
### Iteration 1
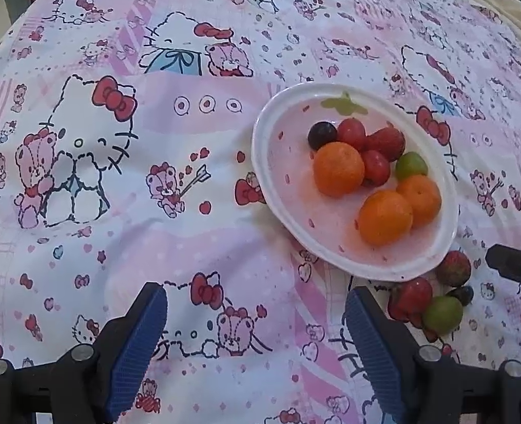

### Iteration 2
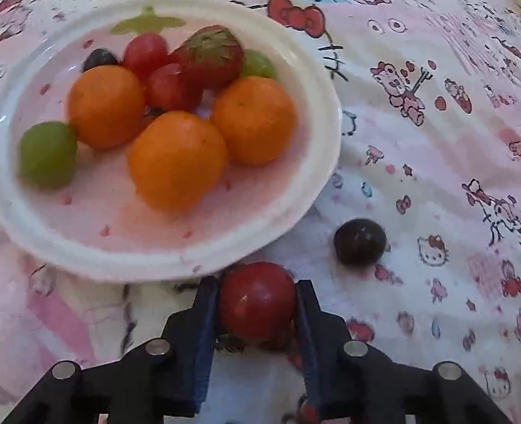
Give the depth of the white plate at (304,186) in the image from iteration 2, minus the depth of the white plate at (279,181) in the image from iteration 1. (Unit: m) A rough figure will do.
-0.11 meters
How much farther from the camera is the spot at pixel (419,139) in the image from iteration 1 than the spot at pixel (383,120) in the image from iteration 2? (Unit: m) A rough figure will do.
0.11 meters
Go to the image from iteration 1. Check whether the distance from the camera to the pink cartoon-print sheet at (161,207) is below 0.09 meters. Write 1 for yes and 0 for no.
0
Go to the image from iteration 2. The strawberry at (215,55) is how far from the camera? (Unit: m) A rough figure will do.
~0.14 meters
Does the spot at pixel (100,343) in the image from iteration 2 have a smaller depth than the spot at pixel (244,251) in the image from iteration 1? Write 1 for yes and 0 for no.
1
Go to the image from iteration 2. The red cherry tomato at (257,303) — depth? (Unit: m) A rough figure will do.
~0.11 meters
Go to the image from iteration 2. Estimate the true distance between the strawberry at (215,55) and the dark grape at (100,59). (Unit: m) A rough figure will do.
~0.07 meters
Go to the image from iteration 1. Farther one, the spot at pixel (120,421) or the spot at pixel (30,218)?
the spot at pixel (30,218)
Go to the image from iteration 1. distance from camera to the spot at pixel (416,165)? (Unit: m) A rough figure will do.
~0.26 meters
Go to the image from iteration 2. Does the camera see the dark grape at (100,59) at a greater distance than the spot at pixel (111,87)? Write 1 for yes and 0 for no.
1
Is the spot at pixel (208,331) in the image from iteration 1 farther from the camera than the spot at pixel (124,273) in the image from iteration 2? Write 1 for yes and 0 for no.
1
